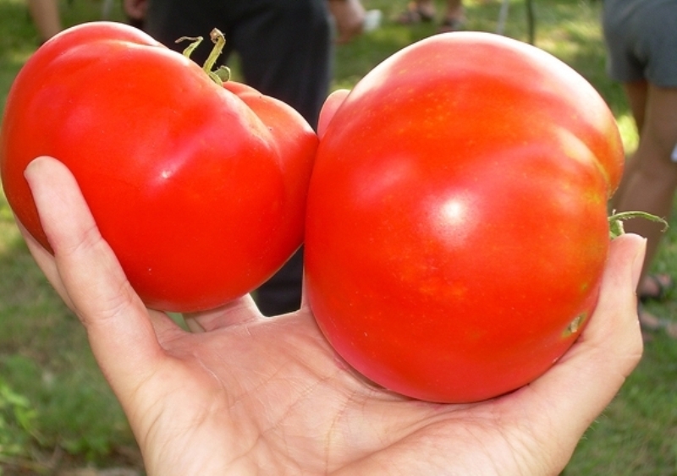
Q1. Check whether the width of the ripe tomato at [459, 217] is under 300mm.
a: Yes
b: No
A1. a

